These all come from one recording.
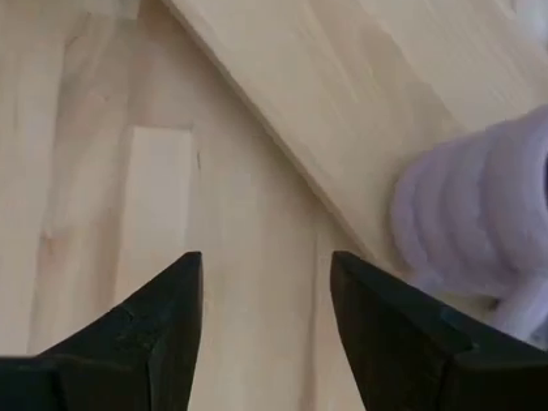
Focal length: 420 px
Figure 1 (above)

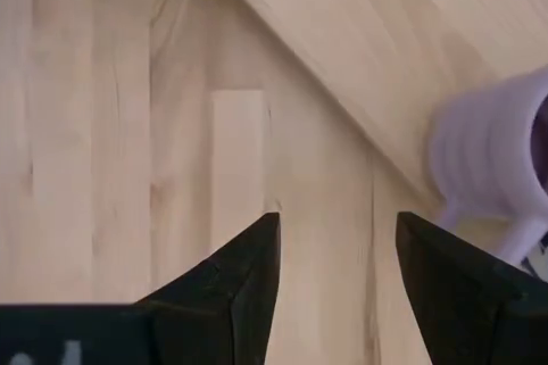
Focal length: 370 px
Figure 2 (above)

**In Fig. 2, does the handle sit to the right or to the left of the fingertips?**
Right

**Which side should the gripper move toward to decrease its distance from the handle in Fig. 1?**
Right

